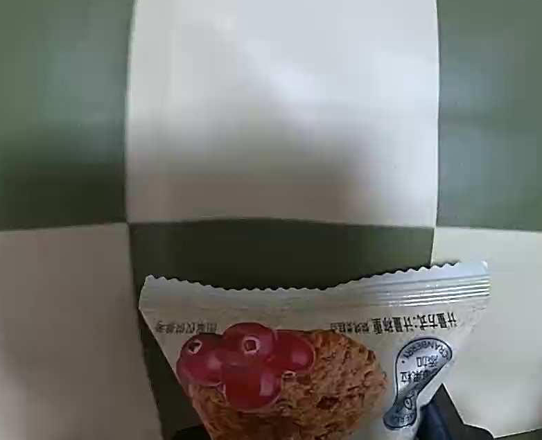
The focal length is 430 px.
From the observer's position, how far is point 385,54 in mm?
106

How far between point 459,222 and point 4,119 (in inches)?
5.30

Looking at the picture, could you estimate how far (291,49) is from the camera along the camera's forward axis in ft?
0.343

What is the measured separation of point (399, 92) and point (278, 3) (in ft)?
0.133

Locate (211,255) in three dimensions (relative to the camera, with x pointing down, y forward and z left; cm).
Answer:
(0.9, 11.1, 1.6)

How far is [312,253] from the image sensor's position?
112 mm

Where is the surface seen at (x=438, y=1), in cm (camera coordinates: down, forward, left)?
(-6.5, 10.4, -4.6)

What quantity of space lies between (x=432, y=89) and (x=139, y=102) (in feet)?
0.259

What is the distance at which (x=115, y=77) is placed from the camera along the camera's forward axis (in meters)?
0.104

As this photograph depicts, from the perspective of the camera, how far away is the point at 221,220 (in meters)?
0.111

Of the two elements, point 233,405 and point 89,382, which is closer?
point 233,405

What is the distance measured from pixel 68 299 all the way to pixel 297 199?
7.1cm

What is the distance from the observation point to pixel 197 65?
0.343 feet

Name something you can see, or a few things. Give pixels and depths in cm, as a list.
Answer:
- cranberry oat cookie packet (306, 403): 8.7 cm

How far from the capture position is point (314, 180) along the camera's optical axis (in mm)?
111

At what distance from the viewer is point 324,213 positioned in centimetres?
11.2
